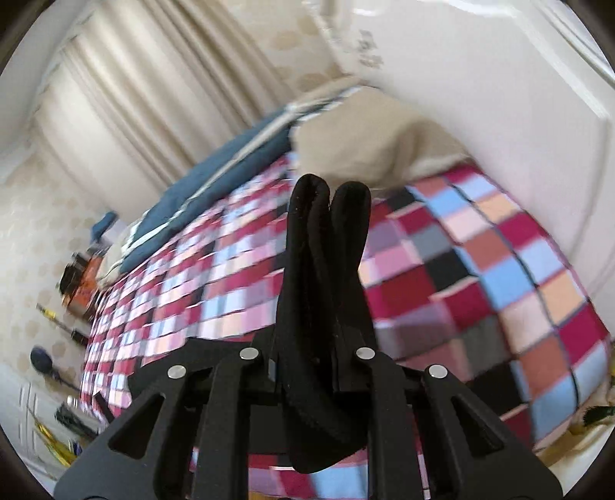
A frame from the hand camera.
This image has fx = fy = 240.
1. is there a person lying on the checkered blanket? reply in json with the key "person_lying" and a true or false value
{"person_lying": false}
2. Depth of point x=434, y=239 from the viewer? Answer in a sentence.
Point x=434, y=239 is at a depth of 32.3 cm.
3. I'd like the distance from the camera to point x=165, y=176. Answer in a sentence.
The camera's distance to point x=165, y=176 comes out to 154.6 cm.
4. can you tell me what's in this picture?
a gripper is holding a bunched-up piece of black cloth over a bed with a colorful checkered cover, with a beige pillow and curtains behind it.
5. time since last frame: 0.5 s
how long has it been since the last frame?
it's been 0.5 s since the last frame.
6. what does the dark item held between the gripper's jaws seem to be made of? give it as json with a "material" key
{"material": "fabric"}
7. does the bed @ x=481, y=269 sit closer to the lens than point x=123, y=362 does
(yes/no)
Yes
8. How much distance separates the camera from point x=357, y=340? Answer in a sentence.
Point x=357, y=340 is at a depth of 8.8 cm.
